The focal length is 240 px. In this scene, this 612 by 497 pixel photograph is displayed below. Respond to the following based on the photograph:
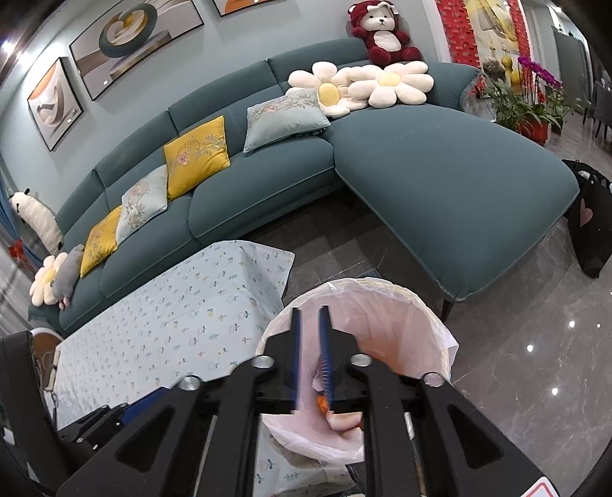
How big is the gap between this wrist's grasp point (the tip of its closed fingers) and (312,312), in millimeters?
233

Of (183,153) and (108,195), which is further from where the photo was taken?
(108,195)

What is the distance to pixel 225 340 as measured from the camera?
14.58 inches

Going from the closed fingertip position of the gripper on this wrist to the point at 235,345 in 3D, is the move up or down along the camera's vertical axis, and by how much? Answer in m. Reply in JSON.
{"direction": "down", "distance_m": 0.107}

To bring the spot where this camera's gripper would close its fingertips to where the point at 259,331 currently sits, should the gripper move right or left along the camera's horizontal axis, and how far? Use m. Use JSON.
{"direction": "left", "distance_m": 0.081}

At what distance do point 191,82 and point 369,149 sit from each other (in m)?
1.32

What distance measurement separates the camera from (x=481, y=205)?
43.4 cm

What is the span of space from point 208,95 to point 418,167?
1313mm

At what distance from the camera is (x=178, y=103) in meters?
1.10

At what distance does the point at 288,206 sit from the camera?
1024 millimetres

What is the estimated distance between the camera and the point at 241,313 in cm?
39.8

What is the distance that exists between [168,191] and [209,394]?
52.39 inches

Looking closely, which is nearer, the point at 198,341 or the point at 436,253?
the point at 198,341

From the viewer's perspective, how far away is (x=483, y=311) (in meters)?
0.63

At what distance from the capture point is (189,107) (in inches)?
44.56

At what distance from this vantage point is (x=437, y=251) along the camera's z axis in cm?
45.8

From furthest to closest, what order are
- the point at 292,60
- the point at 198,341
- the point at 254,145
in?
the point at 292,60
the point at 254,145
the point at 198,341

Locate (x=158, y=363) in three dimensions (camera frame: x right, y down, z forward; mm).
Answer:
(-301, 215, 377)

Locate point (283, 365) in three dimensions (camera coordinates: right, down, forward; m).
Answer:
(-0.009, 0.041, 0.083)

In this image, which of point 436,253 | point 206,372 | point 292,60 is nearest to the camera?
point 206,372

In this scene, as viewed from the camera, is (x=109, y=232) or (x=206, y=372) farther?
(x=109, y=232)

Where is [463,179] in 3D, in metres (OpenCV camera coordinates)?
(0.403, -0.200, 0.494)

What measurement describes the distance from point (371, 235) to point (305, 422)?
87.1 centimetres

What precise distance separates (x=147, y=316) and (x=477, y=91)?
220.1 centimetres

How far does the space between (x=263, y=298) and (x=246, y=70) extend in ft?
4.70

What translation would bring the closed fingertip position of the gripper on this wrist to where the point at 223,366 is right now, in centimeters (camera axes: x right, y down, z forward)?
(-13.5, 13.9, 20.5)

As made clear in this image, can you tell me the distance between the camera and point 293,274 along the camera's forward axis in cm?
103.8
